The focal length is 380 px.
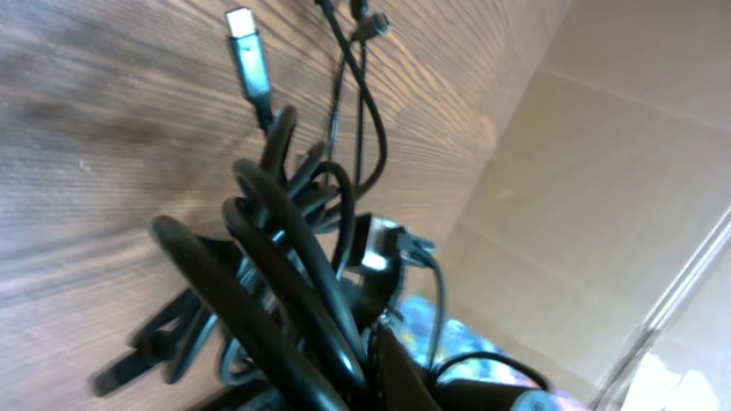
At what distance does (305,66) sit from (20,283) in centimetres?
18.9

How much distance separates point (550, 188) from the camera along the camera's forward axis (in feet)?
2.682

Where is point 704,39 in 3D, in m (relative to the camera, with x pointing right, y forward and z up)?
(0.632, 0.695, 0.309)

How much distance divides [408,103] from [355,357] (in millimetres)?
354

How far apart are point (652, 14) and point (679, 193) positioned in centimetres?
35.4

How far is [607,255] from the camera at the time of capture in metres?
0.770

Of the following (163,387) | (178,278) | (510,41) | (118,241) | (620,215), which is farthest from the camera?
(620,215)

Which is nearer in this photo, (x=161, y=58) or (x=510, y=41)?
(x=161, y=58)

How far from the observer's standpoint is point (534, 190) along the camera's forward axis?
2.731ft

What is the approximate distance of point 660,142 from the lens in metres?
0.726

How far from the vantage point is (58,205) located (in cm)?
16.5

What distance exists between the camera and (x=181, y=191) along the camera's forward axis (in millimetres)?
215

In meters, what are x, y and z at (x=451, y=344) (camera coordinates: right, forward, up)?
(0.212, 0.929, -0.344)

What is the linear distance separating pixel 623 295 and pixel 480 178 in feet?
1.240

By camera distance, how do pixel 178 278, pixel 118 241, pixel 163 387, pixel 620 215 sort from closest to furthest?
pixel 118 241 → pixel 178 278 → pixel 163 387 → pixel 620 215

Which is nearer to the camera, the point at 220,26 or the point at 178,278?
the point at 220,26

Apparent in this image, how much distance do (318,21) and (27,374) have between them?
0.253 metres

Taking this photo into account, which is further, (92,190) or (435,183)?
(435,183)

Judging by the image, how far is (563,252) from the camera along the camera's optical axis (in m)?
0.808

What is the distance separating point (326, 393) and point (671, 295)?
2.988 feet

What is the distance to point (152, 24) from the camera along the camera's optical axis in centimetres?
16.1

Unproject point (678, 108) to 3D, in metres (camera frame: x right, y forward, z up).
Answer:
(0.600, 0.714, 0.187)

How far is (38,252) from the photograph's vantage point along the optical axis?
0.168 meters
